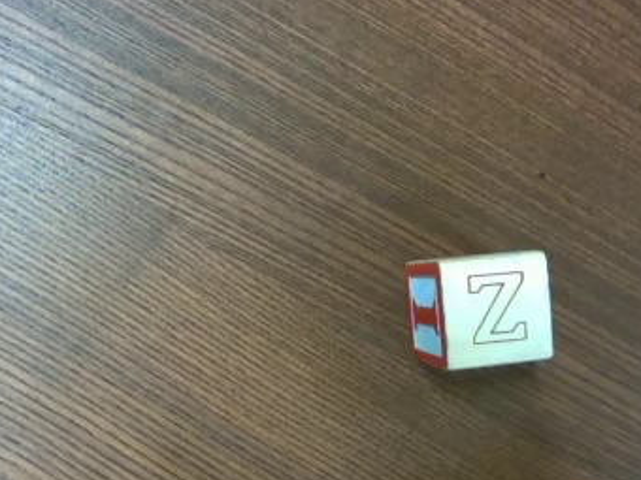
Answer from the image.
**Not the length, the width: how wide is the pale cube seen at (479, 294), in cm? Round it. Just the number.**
4

